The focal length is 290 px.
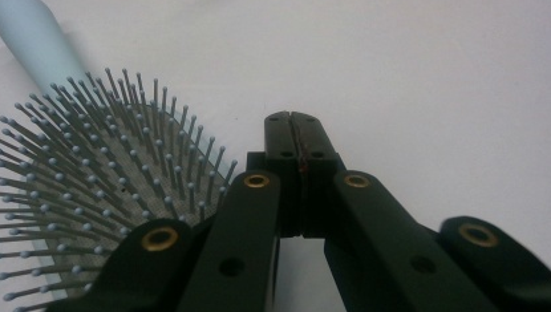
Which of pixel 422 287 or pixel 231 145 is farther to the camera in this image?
pixel 231 145

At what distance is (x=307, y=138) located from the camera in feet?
0.310

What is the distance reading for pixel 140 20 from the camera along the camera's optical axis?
0.632ft

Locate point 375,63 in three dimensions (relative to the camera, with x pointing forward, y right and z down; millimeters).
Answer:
(159, 55, -52)

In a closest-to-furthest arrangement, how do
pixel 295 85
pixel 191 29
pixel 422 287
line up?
pixel 422 287, pixel 295 85, pixel 191 29

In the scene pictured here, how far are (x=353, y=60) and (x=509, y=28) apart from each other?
0.095 m

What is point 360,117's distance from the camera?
0.141 metres

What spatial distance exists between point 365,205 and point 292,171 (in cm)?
2.5

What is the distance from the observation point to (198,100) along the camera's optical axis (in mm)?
153

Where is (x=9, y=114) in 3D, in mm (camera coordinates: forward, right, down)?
(157, -146, -23)

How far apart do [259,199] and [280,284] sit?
0.053 metres

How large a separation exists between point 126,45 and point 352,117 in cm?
14.7

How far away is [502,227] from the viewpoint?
0.110 m

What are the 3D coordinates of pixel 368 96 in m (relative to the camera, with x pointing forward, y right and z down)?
(0.147, 0.048, -0.031)

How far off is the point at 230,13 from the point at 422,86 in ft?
0.422

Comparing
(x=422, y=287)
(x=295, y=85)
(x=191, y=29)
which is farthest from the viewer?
(x=191, y=29)

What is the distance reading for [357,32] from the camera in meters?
0.173

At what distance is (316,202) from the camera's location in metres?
0.086

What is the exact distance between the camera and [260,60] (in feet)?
0.543

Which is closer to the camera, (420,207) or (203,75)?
(420,207)

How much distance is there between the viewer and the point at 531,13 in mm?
171

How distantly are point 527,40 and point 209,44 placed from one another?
18.4cm

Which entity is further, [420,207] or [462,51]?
[462,51]
